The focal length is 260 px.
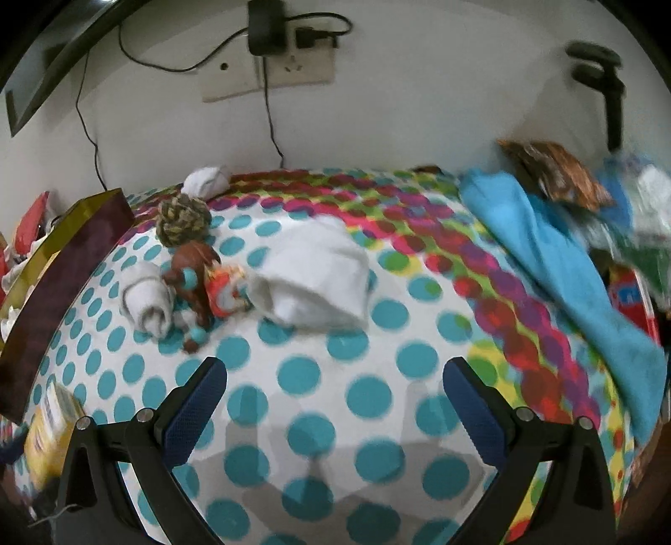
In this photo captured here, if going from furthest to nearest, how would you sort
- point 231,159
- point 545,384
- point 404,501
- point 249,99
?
point 231,159, point 249,99, point 545,384, point 404,501

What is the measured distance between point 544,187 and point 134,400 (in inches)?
15.65

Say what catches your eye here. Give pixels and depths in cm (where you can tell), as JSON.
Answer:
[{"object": "folded white cloth", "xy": [318, 281], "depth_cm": 12.9}, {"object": "rolled white towel", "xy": [149, 299], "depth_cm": 13.6}, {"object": "woven rope ball", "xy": [182, 222]}]

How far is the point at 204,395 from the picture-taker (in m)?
0.084

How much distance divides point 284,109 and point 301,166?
0.279 ft

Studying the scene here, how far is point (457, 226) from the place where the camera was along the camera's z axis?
0.722ft

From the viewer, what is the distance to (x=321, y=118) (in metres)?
0.267

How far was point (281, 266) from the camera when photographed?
0.130 metres

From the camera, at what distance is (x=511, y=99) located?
0.200 metres

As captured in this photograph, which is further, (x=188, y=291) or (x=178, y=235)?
(x=178, y=235)

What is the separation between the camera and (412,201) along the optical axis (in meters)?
0.250

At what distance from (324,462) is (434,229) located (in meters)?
0.201

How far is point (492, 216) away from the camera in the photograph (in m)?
0.205

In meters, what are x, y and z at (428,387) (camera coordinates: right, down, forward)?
(0.051, 0.056, 0.126)

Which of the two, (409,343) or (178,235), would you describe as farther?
(178,235)

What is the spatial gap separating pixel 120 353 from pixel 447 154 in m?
0.408

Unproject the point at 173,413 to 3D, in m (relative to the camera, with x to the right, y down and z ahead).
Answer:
(-0.052, 0.042, 0.064)

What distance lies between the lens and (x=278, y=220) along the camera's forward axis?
23.7 centimetres
